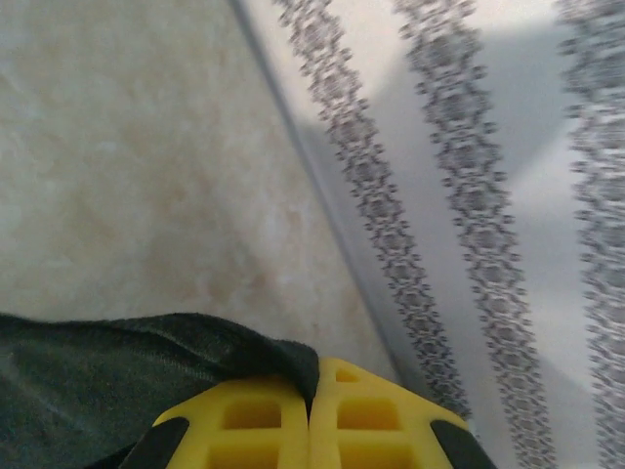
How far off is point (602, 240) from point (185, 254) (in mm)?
451

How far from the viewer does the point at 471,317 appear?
1.935ft

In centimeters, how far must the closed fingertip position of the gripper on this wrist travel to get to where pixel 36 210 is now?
28.5

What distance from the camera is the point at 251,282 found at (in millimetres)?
451

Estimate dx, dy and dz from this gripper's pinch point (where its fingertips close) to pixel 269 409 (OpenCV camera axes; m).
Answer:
(-0.008, -0.002, -0.022)

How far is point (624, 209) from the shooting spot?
1.284 ft

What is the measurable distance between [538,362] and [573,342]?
0.072 metres

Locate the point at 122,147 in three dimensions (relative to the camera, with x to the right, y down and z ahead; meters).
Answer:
(-0.162, -0.080, 0.338)

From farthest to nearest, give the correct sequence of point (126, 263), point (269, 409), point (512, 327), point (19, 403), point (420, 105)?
point (512, 327) → point (420, 105) → point (126, 263) → point (19, 403) → point (269, 409)

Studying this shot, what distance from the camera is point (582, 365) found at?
1.769 feet

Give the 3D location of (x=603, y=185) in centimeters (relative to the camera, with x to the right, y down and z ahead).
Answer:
(30.2, -5.4, 38.7)

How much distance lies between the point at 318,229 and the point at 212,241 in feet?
0.617

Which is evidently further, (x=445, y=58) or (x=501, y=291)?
(x=501, y=291)

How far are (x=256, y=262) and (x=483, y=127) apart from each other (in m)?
0.295

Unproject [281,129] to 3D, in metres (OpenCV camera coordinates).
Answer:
(-0.032, -0.140, 0.498)

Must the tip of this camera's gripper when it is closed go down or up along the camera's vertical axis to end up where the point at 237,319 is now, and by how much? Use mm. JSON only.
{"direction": "down", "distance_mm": 57}

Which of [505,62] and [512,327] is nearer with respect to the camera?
[505,62]

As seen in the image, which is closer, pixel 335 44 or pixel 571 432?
pixel 335 44

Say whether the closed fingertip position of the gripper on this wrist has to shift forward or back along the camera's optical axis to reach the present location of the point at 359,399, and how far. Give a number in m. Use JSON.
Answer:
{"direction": "back", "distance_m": 0.022}

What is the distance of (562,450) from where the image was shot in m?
0.674

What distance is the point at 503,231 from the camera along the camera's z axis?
47.5 centimetres

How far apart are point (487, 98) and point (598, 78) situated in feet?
0.297

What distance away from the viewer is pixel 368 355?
2.138 feet

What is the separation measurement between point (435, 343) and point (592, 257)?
0.302 metres

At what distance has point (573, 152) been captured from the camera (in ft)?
1.255

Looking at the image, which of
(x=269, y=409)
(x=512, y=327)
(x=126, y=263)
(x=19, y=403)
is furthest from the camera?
(x=512, y=327)

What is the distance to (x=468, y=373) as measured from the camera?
67.5cm
